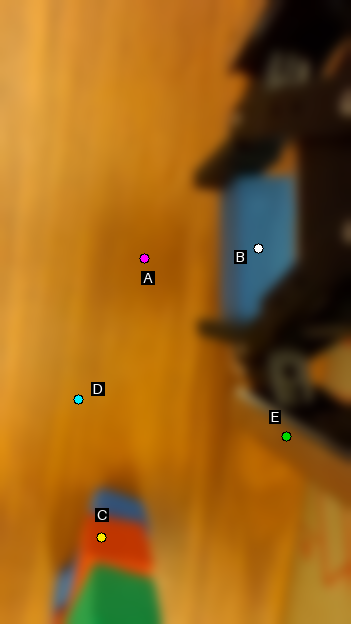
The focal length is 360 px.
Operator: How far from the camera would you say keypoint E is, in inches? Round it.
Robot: 4 inches
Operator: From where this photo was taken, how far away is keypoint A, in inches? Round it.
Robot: 8 inches
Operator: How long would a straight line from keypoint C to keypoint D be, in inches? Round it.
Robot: 3 inches
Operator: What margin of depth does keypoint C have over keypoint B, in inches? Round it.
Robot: 1 inch
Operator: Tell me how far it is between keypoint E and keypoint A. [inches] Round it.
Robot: 5 inches
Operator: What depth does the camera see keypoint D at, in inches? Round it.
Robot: 8 inches
